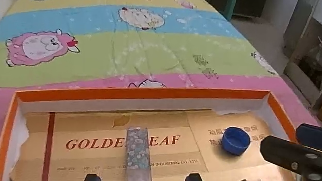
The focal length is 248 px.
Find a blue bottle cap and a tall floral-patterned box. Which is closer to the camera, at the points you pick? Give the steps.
Blue bottle cap: at (235, 140), depth ≈ 24.8 cm
Tall floral-patterned box: at (138, 168), depth ≈ 19.6 cm
Compare the depths: 19.6 < 24.8
Closer: tall floral-patterned box
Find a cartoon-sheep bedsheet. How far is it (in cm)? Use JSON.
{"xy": [107, 44], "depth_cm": 37.1}
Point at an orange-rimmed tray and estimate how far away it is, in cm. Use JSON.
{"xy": [9, 140], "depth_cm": 20.1}
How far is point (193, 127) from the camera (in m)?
0.27
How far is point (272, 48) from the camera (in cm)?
165.9
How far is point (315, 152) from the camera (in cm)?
12.5
